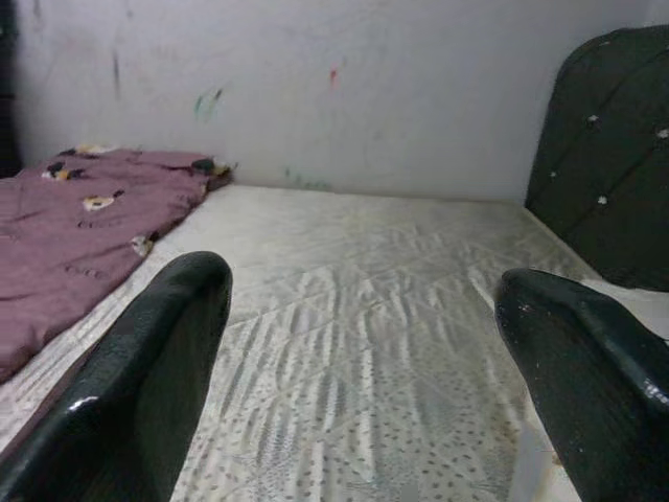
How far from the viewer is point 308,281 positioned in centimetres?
91.6

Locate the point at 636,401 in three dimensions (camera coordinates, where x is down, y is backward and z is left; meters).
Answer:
(0.021, -0.059, -0.041)

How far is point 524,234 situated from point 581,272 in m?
0.23

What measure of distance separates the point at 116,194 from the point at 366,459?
3.453ft

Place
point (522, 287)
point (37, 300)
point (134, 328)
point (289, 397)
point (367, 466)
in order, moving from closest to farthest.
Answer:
point (134, 328)
point (522, 287)
point (367, 466)
point (289, 397)
point (37, 300)

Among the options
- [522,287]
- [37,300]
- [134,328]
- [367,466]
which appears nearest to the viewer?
[134,328]

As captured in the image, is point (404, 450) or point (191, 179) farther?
point (191, 179)

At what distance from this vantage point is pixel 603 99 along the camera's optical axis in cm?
106.0

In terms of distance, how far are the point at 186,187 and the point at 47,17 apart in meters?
0.70

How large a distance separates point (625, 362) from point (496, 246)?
45.54 inches

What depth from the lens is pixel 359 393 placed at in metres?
0.63

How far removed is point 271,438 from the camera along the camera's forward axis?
1.794ft

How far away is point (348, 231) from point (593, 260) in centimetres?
62.0

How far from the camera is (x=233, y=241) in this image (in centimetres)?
107.7

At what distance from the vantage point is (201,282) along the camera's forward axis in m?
0.09

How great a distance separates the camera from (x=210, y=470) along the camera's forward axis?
502 millimetres

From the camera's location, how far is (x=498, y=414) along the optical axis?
61.5 cm

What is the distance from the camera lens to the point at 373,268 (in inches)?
39.10

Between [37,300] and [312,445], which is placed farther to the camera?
[37,300]

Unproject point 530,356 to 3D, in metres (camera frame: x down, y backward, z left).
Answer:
(0.022, -0.087, -0.039)

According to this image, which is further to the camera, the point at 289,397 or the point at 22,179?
the point at 22,179

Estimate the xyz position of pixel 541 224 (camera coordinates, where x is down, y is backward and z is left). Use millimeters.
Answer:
(-81, -1305, -627)

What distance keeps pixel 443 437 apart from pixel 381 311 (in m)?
0.30
